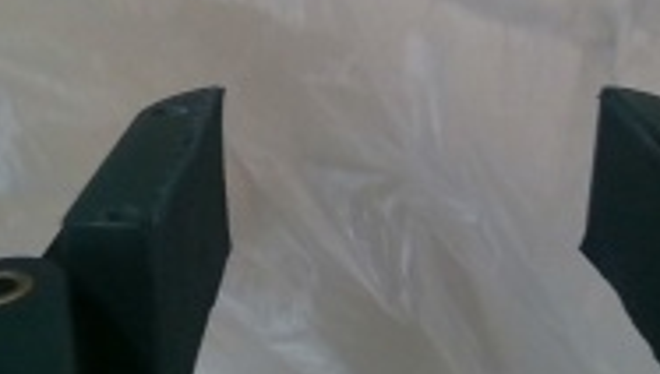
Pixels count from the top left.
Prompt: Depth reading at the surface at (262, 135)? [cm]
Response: 24.0

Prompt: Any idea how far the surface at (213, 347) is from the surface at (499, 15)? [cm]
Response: 13.2

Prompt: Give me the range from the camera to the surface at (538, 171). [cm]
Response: 21.9

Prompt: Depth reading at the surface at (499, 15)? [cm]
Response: 22.5

